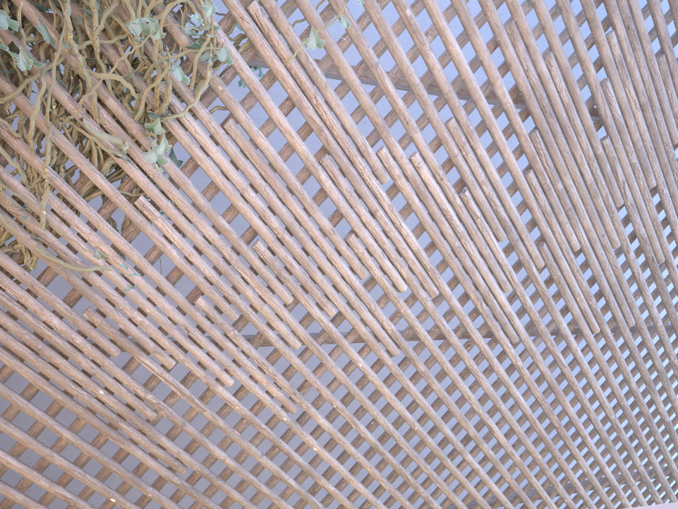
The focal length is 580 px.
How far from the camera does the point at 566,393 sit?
2.51m

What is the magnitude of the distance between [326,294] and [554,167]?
941 millimetres

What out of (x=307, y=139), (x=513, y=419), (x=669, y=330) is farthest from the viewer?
(x=307, y=139)

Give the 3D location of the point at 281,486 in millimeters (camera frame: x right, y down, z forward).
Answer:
(-358, 1335, 3315)

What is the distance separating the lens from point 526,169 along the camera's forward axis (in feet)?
7.57

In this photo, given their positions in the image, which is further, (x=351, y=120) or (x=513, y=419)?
(x=513, y=419)

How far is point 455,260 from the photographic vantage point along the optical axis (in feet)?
7.02

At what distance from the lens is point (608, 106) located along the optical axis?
7.74 ft

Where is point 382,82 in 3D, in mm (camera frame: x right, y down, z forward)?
(128, -456, 1989)

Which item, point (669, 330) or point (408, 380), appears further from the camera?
point (669, 330)

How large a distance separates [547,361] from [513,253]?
2.46 feet

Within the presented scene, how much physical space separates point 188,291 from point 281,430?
36.1 inches

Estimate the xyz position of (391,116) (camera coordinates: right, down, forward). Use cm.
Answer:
(16, -39, 207)

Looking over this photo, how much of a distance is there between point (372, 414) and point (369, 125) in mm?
1735

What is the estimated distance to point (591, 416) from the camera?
2.51 meters

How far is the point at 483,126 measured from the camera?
2.21 meters

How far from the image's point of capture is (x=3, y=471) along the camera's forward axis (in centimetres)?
162

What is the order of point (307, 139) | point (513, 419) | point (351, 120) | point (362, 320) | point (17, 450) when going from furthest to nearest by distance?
1. point (307, 139)
2. point (513, 419)
3. point (362, 320)
4. point (351, 120)
5. point (17, 450)

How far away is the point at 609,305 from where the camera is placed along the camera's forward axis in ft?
8.14

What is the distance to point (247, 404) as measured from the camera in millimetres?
3233

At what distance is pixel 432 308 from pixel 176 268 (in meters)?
0.86

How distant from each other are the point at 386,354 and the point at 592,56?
7.97 feet
